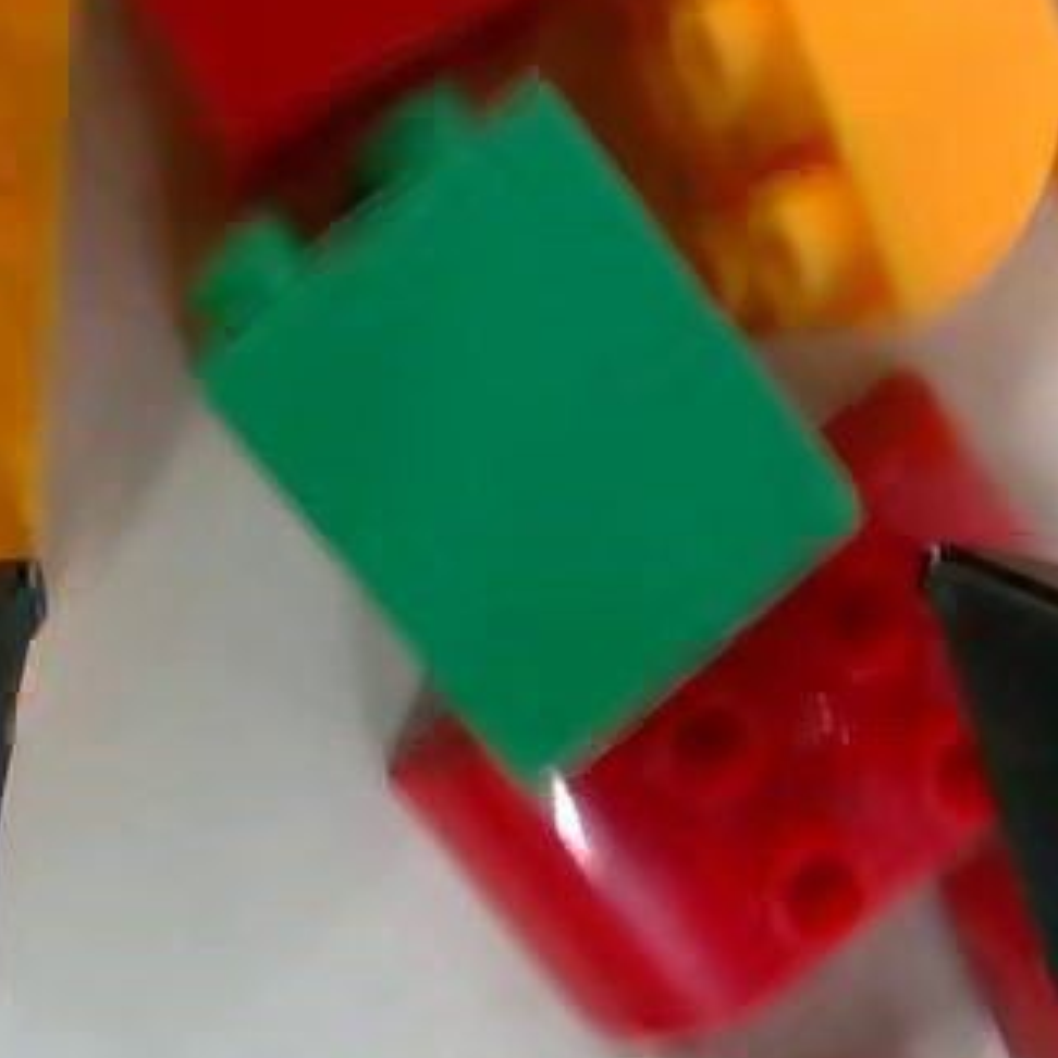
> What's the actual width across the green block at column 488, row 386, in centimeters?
3.0 cm.
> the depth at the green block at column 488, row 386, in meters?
0.085 m.
